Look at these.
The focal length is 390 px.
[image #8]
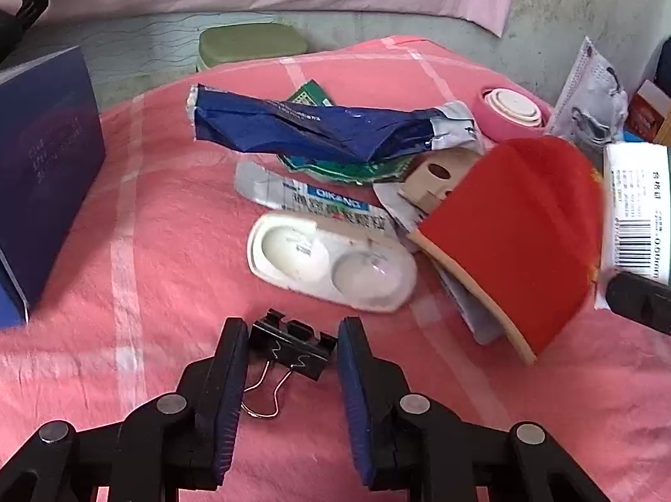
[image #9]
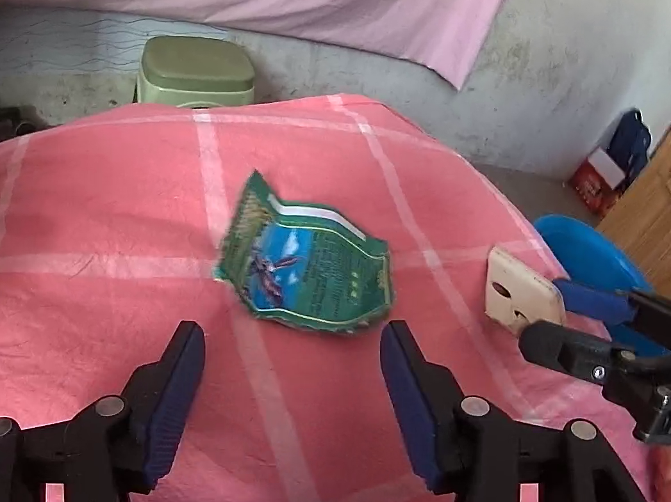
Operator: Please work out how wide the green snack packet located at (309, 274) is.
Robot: 0.069 metres
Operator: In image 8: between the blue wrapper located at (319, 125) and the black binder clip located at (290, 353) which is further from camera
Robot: the blue wrapper
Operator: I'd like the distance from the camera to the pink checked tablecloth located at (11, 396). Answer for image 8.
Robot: 0.095 metres
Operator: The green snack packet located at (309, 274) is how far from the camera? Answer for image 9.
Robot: 0.142 metres
